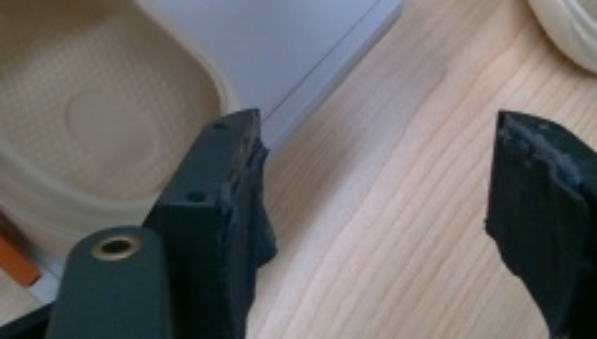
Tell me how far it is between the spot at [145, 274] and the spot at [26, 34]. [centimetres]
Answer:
18.9 cm
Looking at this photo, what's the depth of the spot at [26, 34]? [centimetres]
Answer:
22.0 cm
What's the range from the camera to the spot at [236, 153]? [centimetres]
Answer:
9.2 cm
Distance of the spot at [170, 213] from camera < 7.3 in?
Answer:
yes
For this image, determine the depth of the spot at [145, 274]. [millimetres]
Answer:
68 mm
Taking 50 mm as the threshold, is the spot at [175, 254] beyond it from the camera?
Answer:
yes
